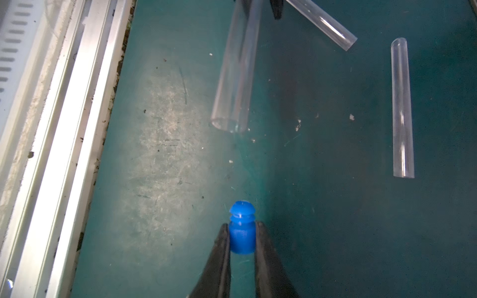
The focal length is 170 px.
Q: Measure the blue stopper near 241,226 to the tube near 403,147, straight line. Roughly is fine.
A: 8 inches
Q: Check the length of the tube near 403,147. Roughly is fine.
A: 6 inches
